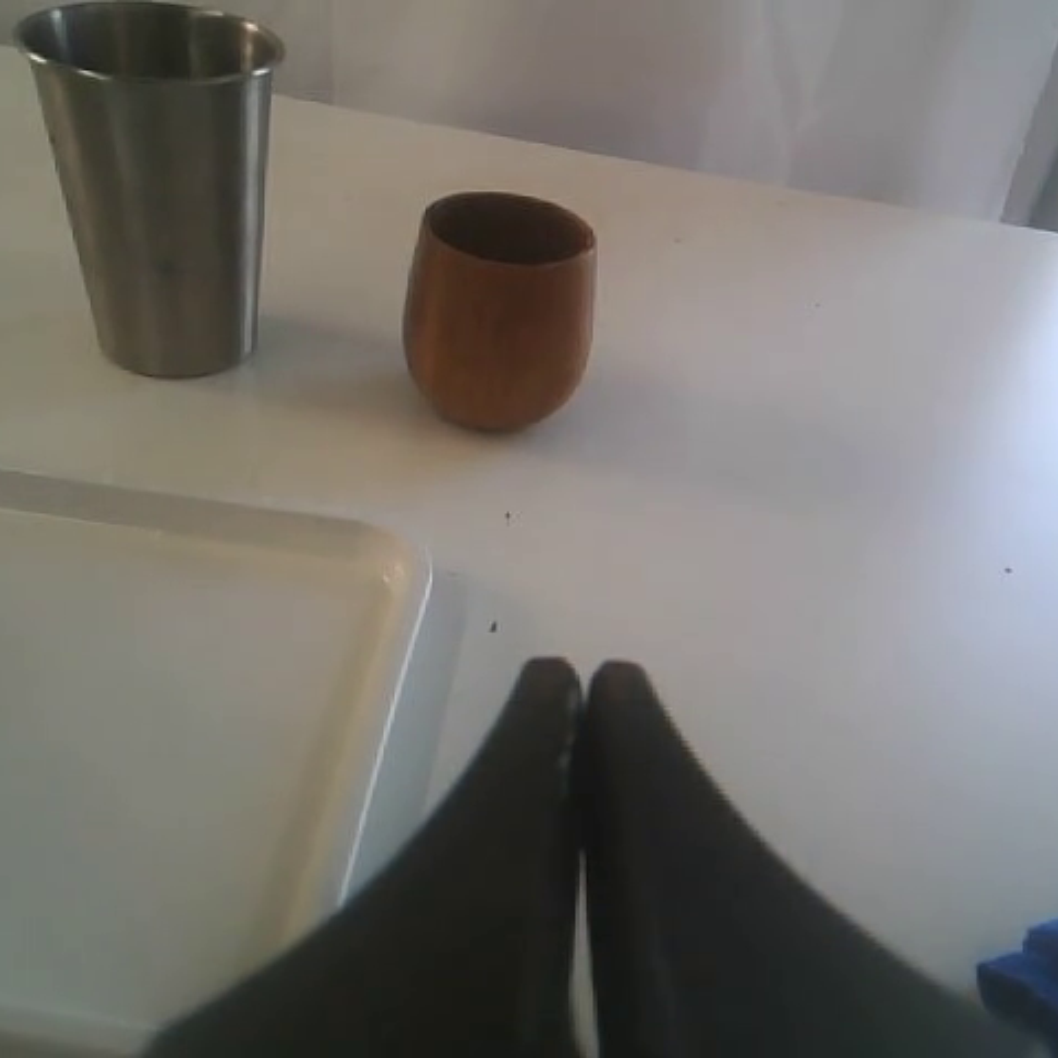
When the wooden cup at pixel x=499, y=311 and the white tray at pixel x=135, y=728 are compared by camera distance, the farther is the wooden cup.
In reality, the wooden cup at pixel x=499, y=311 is 7.2cm wide.
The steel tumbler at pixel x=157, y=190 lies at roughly 38.2cm from the camera.
